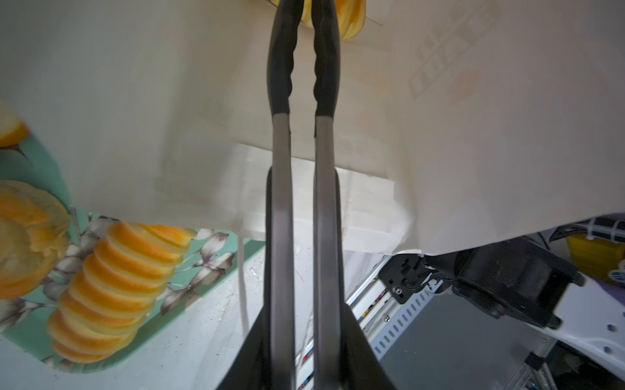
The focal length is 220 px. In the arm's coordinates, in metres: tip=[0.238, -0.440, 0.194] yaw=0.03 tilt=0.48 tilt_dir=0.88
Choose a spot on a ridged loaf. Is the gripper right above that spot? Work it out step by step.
Ridged loaf: pixel (115, 291)
Going straight down, the gripper lands at: (256, 222)
Error right in the image ≈ -0.120 m
Error up in the image ≈ -0.035 m
Image right, in the arm's axes = (cos(yaw), sin(yaw)) = (cos(0.03), sin(0.03)) = (1.000, 0.030)
Image up, in the arm's axes = (-sin(yaw), cos(yaw)) = (-0.030, 1.000)
Move = error right · image right + error up · image up = -0.120 · (1.000, 0.030) + (-0.035) · (-0.030, 1.000) = (-0.119, -0.039) m
Goal = tip + move = (0.238, -0.440) + (-0.119, -0.039) = (0.119, -0.479) m
Length of the move = √((-0.119)² + (-0.039)²) = 0.125 m
Lined up (within 0.02 m)? 0.125 ≥ 0.02, so no
